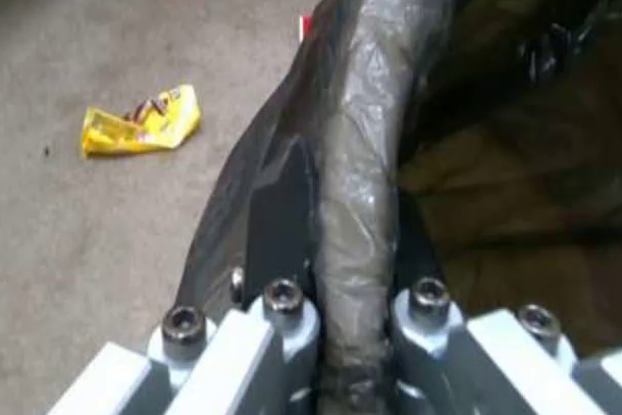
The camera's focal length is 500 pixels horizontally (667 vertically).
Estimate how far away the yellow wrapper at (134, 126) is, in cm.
74.4
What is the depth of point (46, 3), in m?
0.989
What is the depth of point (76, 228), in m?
0.667
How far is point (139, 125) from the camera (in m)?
0.773
